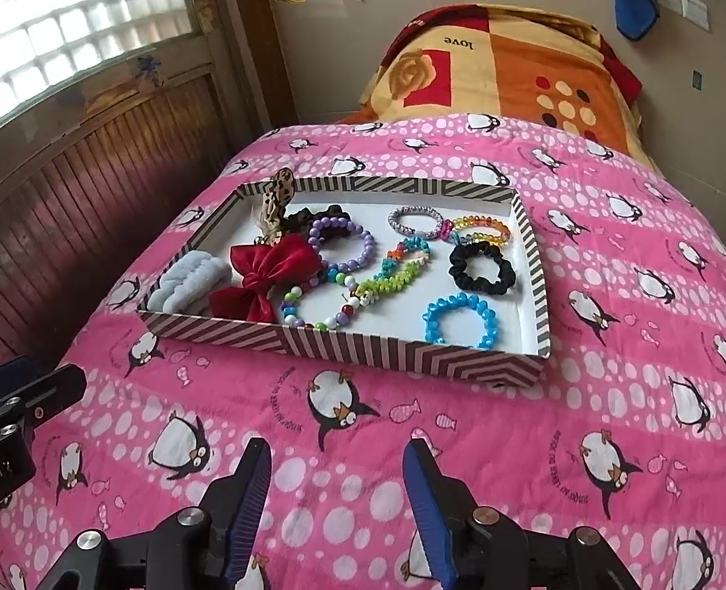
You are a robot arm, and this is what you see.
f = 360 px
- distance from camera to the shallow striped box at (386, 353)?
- Looks like 22.4 centimetres.
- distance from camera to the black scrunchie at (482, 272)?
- Looks like 30.4 centimetres.
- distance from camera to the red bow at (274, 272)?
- Looks like 29.7 centimetres.
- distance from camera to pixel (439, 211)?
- Looks like 38.1 centimetres.
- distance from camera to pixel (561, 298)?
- Looks like 28.0 centimetres.
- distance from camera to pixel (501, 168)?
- Looks like 43.3 centimetres.
